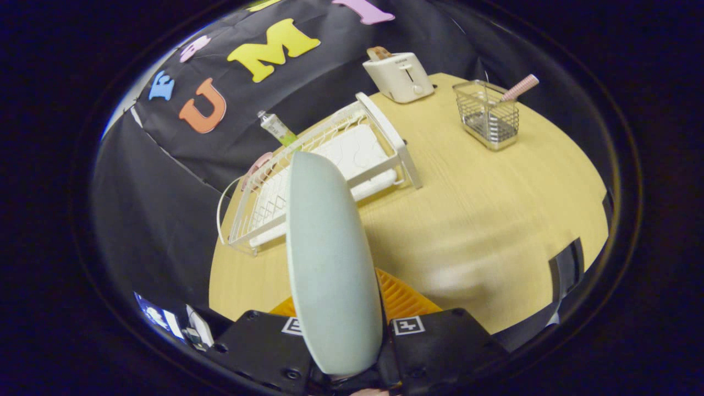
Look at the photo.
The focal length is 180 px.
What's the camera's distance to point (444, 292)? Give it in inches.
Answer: 5.9 in.
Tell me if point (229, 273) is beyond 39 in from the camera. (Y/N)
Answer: N.
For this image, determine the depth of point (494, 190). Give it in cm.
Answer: 18.1 cm.
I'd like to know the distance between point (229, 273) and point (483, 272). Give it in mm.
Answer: 638 mm.
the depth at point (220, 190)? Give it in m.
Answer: 0.958 m.
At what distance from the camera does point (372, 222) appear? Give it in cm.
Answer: 26.2 cm.
